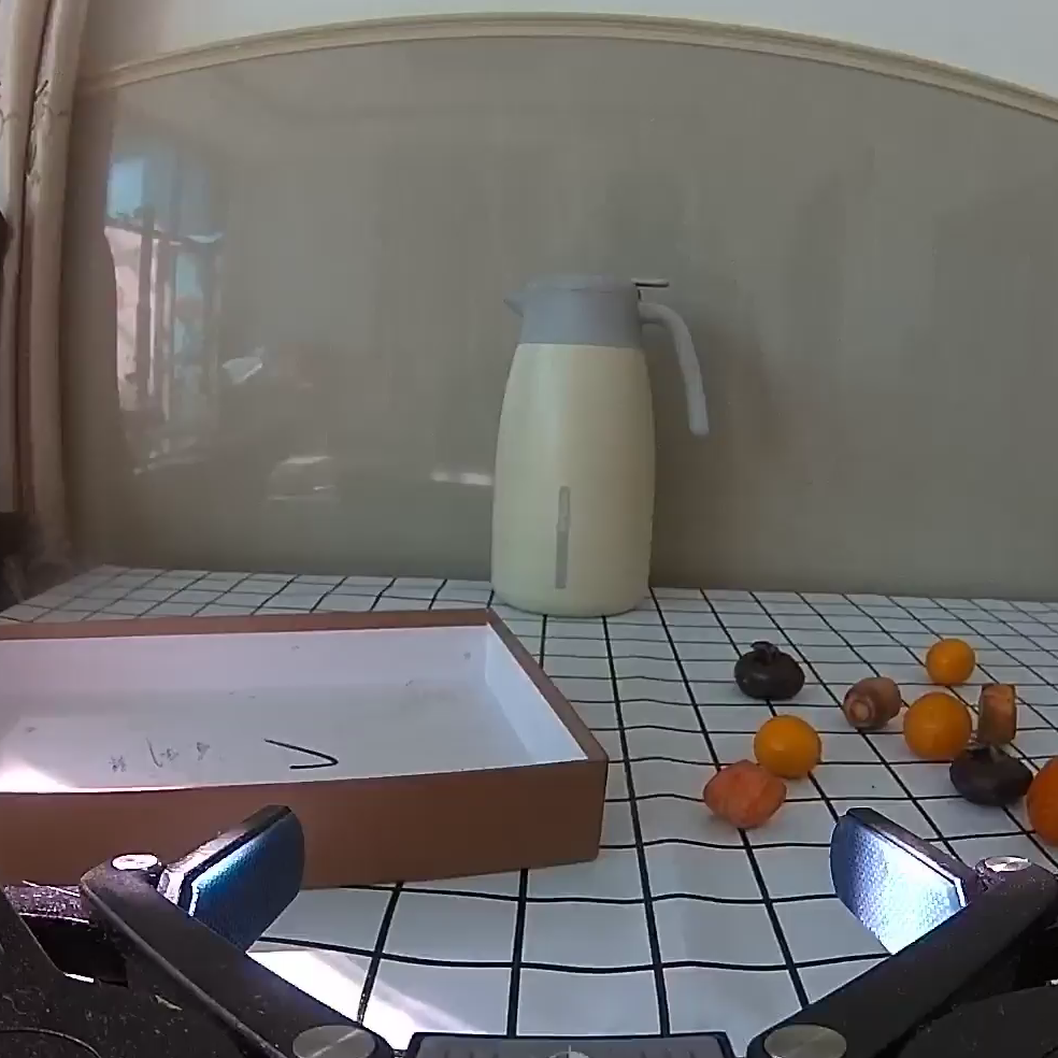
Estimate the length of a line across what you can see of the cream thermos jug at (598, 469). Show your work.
Actual size ≈ 26.6 cm
Opposite edges: (588, 616), (613, 279)
Size in pixels = √((613 − 588)² + (616 − 279)²) = 338 px
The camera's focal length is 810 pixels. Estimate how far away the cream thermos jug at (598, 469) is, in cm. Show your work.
Distance from the camera = focal length × actual size ÷ size in pixels = 810 × 26.6 ÷ 338 = 63.7 cm
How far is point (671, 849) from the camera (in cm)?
32.3
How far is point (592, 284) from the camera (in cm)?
58.1
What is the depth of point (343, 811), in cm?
27.6
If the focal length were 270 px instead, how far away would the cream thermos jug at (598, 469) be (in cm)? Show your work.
Distance from the camera = focal length × actual size ÷ size in pixels = 270 × 26.6 ÷ 338 = 21.2 cm
